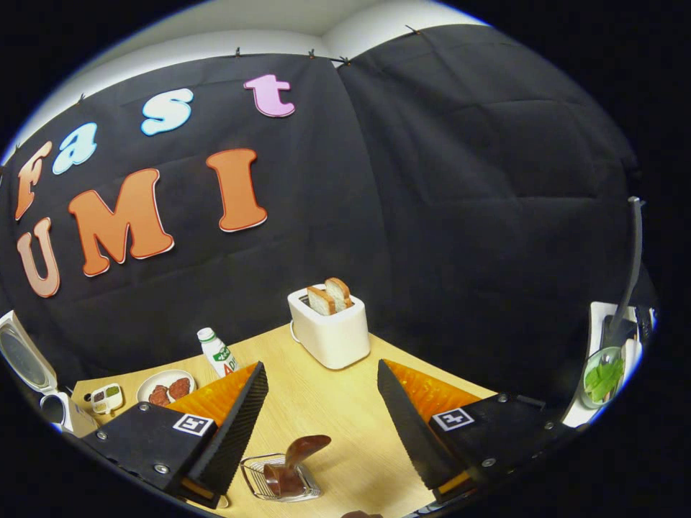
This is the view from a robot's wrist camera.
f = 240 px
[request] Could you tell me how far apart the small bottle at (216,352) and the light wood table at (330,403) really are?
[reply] About 25.9 cm.
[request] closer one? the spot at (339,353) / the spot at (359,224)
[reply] The spot at (339,353).
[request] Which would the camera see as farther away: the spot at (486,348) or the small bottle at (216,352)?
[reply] The spot at (486,348).
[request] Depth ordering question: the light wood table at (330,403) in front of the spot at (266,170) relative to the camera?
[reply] Yep.
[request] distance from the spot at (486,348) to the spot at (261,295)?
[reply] About 90.1 cm.
